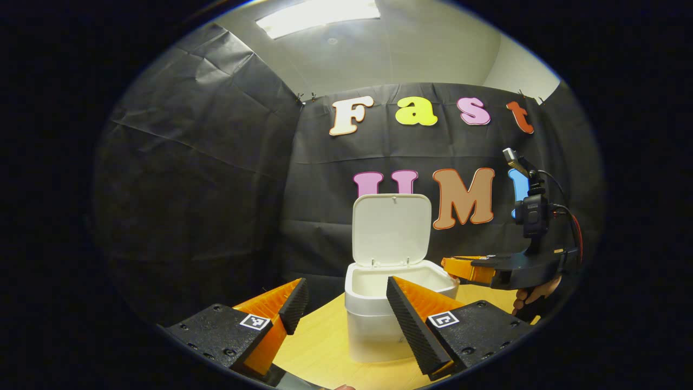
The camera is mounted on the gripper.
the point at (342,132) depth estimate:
89.9 cm
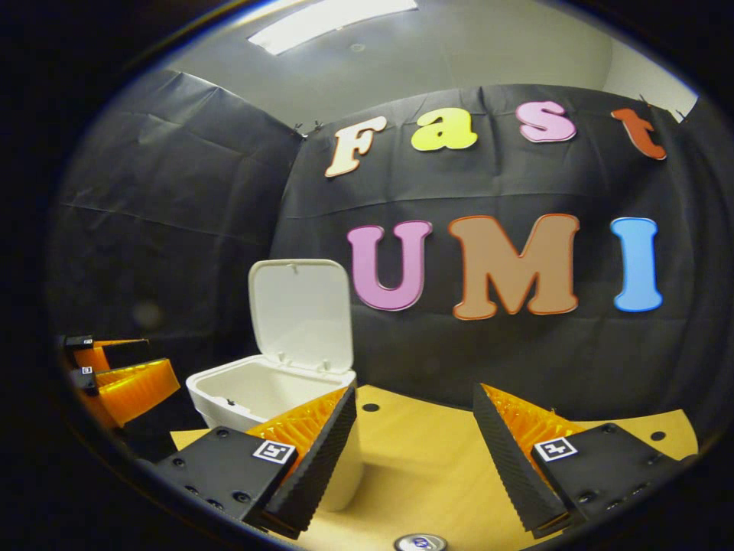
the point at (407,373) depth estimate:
73.0 cm
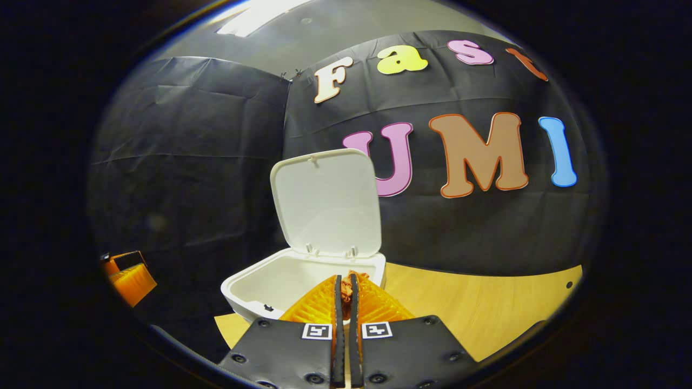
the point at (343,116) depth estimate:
73.5 cm
